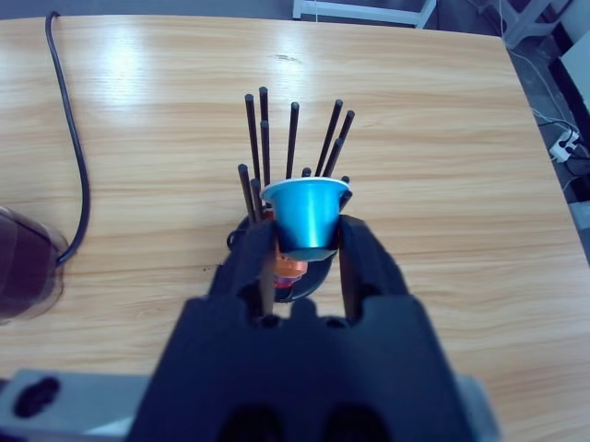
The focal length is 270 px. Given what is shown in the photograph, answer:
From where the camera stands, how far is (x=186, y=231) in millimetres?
297

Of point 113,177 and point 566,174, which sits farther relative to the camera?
point 566,174

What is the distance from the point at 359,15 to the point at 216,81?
1595 millimetres

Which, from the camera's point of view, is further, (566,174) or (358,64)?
(566,174)

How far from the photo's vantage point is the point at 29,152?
0.301 metres

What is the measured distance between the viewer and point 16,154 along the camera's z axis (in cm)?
29.9

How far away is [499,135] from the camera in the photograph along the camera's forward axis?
0.394 metres

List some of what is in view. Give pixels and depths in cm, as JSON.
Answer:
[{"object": "blue capsule", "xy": [305, 215], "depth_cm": 9.8}]

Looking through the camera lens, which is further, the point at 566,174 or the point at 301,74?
the point at 566,174

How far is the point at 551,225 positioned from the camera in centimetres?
36.0

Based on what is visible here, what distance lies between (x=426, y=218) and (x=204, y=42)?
38.2cm

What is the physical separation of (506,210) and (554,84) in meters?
2.024

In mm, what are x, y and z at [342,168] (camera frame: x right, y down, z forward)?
(50, -82, 344)

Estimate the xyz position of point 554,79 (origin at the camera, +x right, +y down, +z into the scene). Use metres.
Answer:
(1.574, -0.968, 1.649)

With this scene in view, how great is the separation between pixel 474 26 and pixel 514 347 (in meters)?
2.159

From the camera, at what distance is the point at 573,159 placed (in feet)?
4.747

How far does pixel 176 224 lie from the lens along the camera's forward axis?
0.979ft

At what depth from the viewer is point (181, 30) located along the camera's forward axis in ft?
1.239
